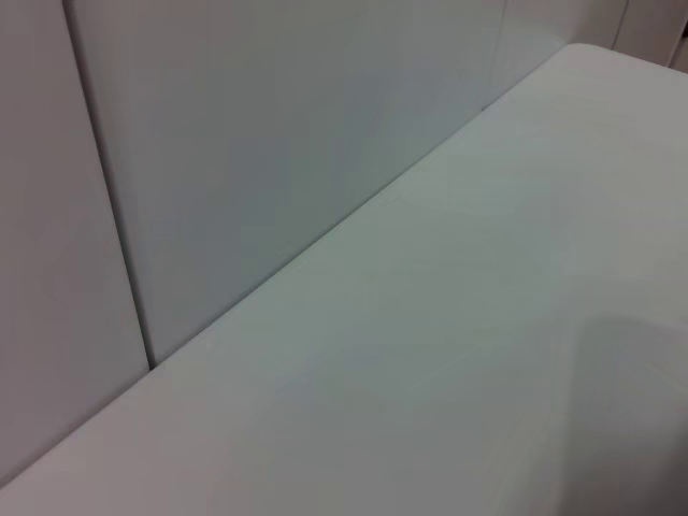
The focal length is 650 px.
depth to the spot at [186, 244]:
0.360 m
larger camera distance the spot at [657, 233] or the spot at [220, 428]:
the spot at [657, 233]
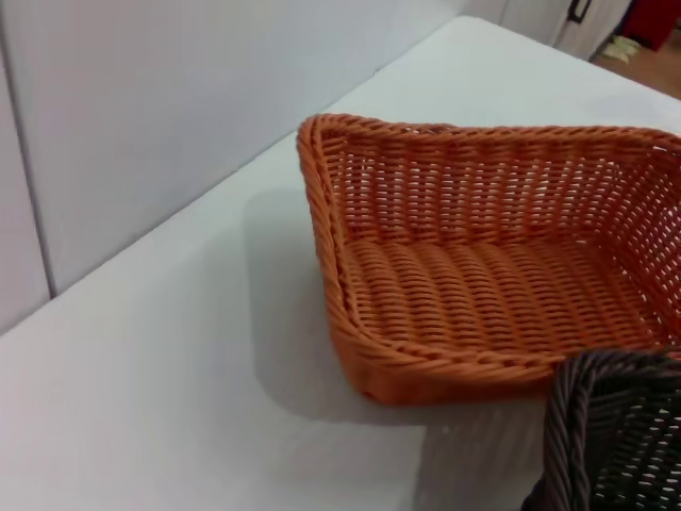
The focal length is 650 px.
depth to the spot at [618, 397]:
0.307 m
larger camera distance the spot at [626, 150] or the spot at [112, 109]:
the spot at [626, 150]
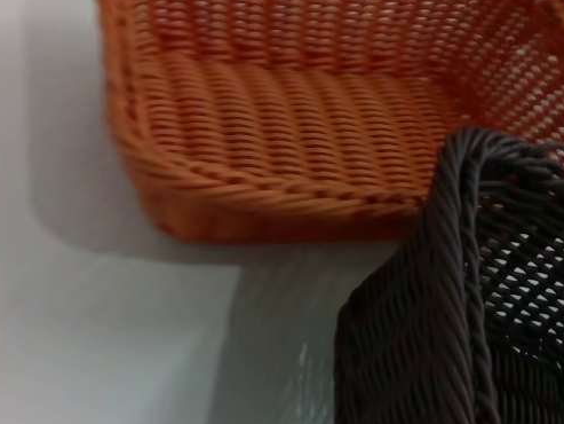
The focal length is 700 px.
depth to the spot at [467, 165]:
0.262 m
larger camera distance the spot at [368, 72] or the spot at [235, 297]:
the spot at [368, 72]
